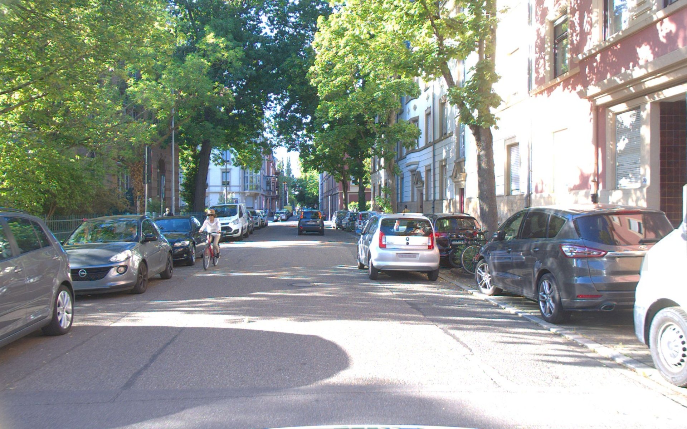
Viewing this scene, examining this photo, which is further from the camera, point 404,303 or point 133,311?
point 404,303

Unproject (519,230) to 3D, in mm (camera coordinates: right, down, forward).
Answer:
(2867, 314, 9705)

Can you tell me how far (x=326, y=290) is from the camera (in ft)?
37.0

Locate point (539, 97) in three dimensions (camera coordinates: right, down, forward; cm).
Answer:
(594, -338, 1806)

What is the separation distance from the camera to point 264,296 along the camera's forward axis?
33.9ft

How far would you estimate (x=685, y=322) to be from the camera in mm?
5277

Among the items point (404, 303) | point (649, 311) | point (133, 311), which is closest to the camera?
point (649, 311)

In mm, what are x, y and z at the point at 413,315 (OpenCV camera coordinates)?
(973, 1503, 8673)

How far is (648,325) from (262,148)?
51641mm

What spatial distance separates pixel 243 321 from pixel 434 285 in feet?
17.9

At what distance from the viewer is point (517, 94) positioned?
20605mm

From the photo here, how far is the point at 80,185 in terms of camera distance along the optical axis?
62.8 feet

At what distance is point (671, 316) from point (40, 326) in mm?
6733

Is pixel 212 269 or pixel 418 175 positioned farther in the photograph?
pixel 418 175

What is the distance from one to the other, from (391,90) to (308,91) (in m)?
12.9

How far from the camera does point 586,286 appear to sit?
301 inches

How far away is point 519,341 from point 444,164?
78.9 ft

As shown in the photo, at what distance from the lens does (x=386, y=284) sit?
40.8 ft

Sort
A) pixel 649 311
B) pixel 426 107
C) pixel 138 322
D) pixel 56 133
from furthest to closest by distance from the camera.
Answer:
pixel 426 107, pixel 56 133, pixel 138 322, pixel 649 311

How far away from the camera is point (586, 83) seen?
46.5ft

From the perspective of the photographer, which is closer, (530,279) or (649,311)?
(649,311)

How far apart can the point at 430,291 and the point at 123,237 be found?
617 centimetres

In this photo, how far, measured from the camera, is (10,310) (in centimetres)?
595
